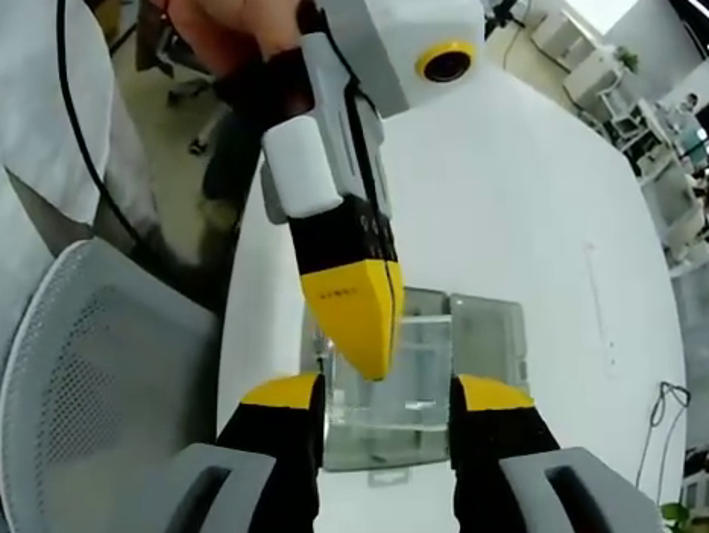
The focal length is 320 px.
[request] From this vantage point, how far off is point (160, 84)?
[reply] Looks like 1.070 metres.
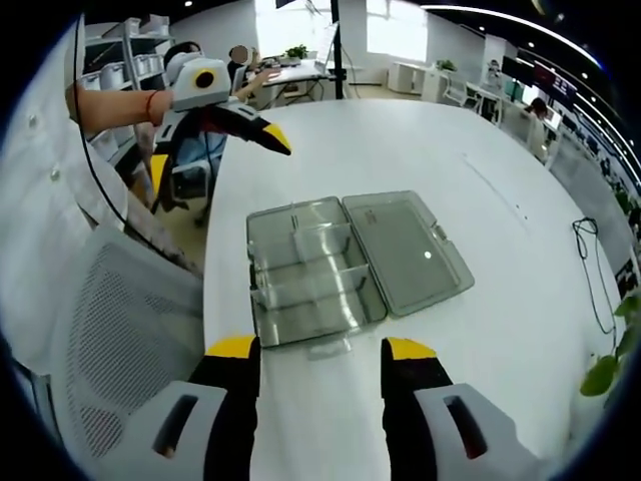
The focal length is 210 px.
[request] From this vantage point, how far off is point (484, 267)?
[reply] Looks like 0.233 metres.
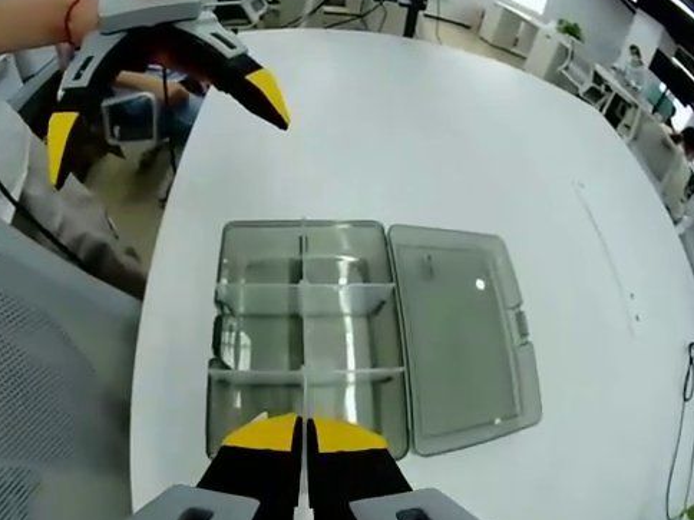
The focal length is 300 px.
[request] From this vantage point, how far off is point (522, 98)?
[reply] Looks like 0.517 metres.
